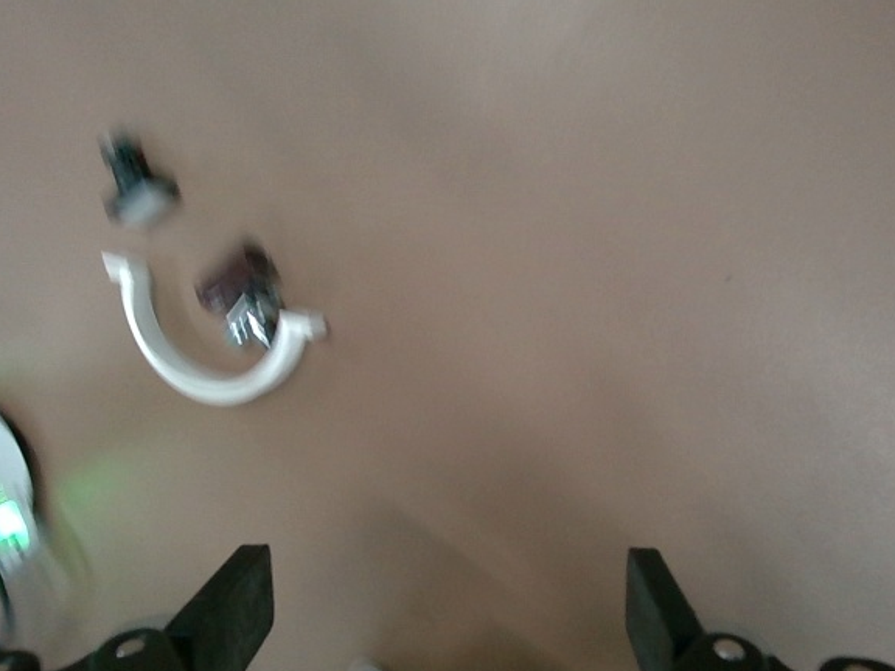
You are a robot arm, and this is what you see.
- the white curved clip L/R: left
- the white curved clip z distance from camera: 51 centimetres
